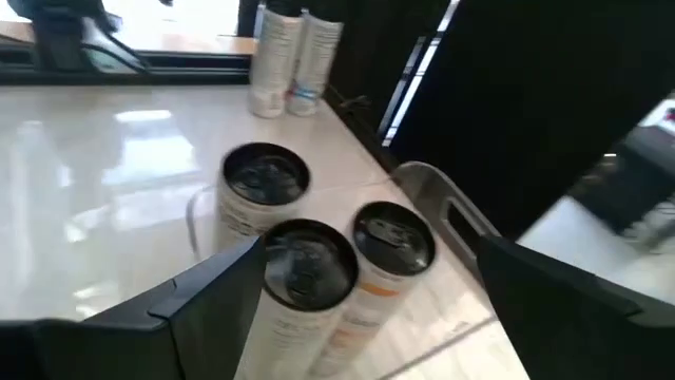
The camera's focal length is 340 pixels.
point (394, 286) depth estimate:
18.7 centimeters
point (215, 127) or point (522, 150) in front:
point (215, 127)
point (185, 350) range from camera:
6.3 centimeters
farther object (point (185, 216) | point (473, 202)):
point (473, 202)
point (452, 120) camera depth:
100.3 centimeters
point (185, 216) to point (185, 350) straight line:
32.9 centimeters
